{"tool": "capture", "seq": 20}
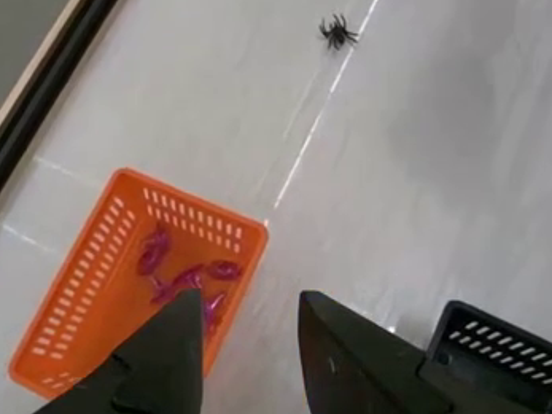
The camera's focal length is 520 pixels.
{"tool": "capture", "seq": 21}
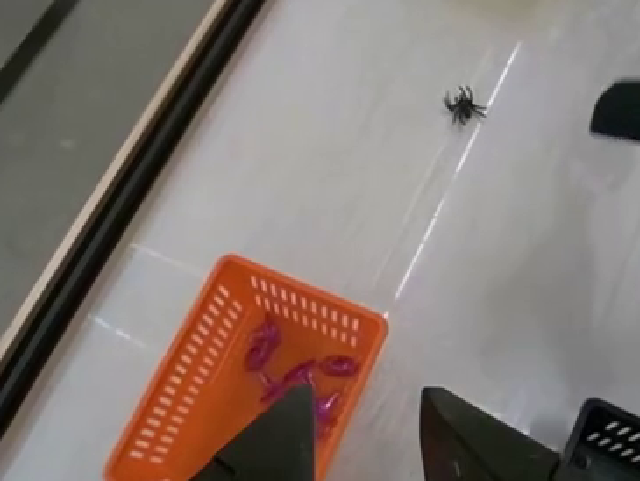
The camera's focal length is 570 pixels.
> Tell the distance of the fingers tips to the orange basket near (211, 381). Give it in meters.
0.28
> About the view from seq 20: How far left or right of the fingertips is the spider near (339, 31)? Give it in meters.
0.10 right
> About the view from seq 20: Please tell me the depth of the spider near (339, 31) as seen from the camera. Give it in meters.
0.43
